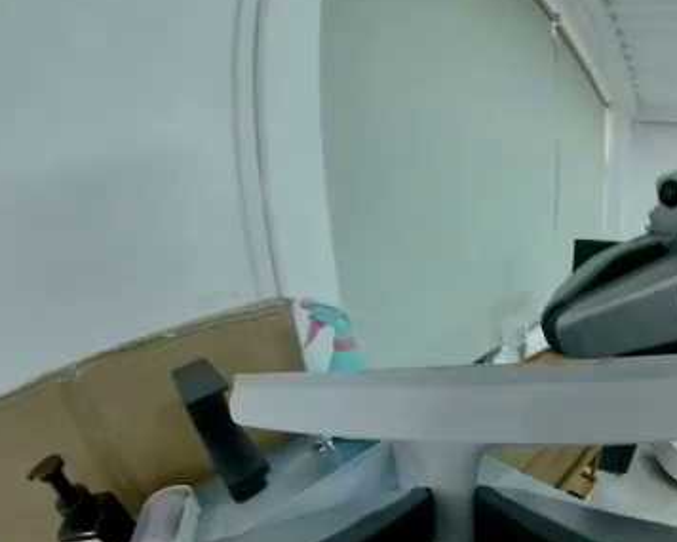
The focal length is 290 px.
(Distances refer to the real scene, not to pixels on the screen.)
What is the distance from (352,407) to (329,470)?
311 millimetres

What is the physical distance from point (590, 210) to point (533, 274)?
4.254 ft

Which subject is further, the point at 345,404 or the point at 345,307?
the point at 345,307

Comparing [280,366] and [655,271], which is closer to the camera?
[655,271]

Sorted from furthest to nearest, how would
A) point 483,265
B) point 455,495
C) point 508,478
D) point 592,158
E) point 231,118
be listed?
point 592,158
point 483,265
point 231,118
point 508,478
point 455,495

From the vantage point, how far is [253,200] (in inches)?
17.40

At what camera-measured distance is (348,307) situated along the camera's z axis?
0.780 m

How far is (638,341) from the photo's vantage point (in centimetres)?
7.5

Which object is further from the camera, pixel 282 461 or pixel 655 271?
pixel 282 461

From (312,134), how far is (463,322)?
2.905 feet

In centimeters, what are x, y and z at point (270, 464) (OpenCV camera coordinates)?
(-11.2, 25.8, 35.8)

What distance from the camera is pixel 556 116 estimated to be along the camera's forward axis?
55.22 inches

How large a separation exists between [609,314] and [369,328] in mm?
750

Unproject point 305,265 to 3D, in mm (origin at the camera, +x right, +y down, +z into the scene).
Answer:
(-51, -9, 471)

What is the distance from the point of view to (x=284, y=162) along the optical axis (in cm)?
44.8

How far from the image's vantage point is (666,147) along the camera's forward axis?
2349 mm

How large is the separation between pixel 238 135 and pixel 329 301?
280 millimetres

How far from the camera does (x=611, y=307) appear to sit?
8.2 cm

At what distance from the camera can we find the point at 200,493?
319 millimetres

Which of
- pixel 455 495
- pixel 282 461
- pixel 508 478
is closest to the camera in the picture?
pixel 455 495

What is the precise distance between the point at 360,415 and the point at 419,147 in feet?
3.033

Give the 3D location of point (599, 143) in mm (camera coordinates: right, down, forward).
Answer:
(2262, -1410, 1986)

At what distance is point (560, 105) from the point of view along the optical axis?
1.440 metres
